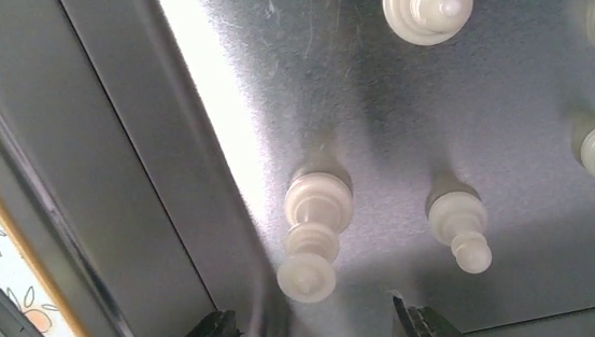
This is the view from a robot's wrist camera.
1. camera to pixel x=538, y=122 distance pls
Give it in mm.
Roughly 117 mm.
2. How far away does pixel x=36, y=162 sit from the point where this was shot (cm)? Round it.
Pixel x=36, y=162 sits about 10 cm away.
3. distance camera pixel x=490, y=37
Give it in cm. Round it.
Estimated at 11 cm.
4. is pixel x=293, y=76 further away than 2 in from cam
Yes
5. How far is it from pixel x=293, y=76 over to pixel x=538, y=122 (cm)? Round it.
Roughly 6 cm.
